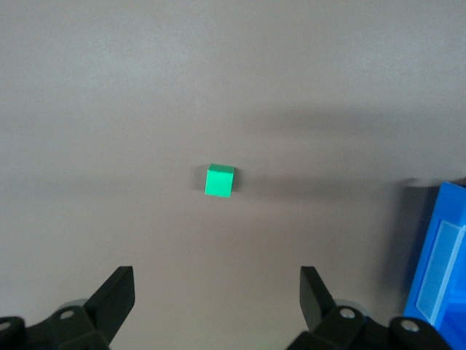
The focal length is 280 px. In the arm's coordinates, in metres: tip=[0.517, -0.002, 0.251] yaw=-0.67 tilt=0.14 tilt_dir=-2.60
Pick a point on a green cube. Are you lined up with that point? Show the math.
Green cube: pixel (219, 181)
Spot straight below the gripper: (236, 182)
Offset right in the image ≈ -0.022 m
Offset up in the image ≈ 0.010 m
Image right, in the arm's axes = (cos(yaw), sin(yaw)) = (cos(-0.67), sin(-0.67)) = (0.784, -0.621)
Image up, in the arm's axes = (-sin(yaw), cos(yaw)) = (0.621, 0.784)
Move = offset right * image right + offset up * image up = -0.022 * (0.784, -0.621) + 0.010 * (0.621, 0.784) = (-0.011, 0.022) m
New position = tip + move = (0.517, -0.002) + (-0.011, 0.022) = (0.506, 0.020) m
Length of the move = sqrt((-0.011)^2 + 0.022^2) = 0.025 m
Lined up (within 0.02 m)? 0.025 >= 0.02, so no
